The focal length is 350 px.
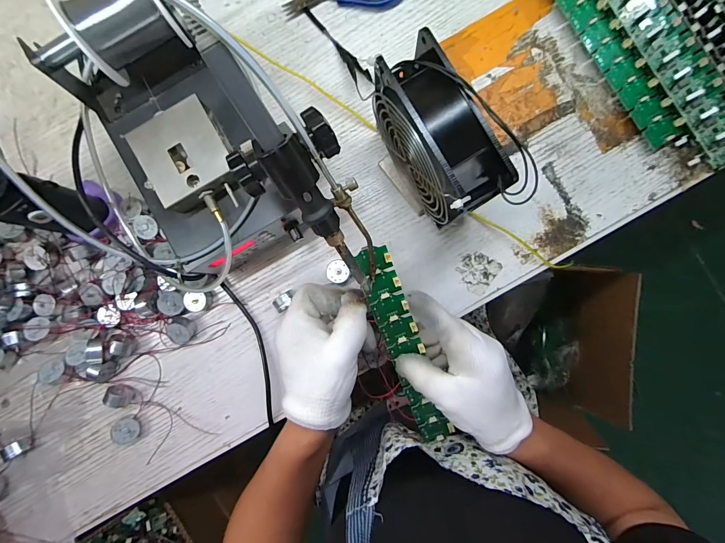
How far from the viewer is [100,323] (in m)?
0.347

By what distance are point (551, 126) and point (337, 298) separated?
0.272 metres

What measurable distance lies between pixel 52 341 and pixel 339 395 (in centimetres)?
30.7

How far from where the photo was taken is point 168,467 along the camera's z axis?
350 millimetres

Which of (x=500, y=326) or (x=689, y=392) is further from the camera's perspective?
(x=689, y=392)

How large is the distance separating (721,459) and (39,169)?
170.8 cm

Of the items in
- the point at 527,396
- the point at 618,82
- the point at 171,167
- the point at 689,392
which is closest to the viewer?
the point at 171,167

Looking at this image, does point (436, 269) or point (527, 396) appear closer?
point (436, 269)

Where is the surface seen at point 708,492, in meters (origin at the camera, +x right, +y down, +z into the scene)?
(1.061, 0.678, 1.061)

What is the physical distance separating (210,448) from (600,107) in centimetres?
51.4

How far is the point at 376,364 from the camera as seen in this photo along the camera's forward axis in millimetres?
331

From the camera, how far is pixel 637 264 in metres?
1.118

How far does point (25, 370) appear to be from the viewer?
0.350m

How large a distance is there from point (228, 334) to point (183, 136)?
0.622 feet

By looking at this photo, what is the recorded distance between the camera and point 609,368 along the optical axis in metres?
0.800

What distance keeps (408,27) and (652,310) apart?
1206mm

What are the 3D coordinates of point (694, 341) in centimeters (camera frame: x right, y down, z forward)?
(99.6, 21.1, 104.1)

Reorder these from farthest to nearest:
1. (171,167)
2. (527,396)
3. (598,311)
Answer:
(598,311) > (527,396) > (171,167)

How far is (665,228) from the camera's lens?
40.88 inches

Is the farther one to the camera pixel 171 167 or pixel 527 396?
pixel 527 396

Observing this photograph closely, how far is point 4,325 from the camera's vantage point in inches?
13.31

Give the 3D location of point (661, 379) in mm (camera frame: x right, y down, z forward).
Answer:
(943, 340, 1093)

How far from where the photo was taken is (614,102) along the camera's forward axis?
1.108 ft
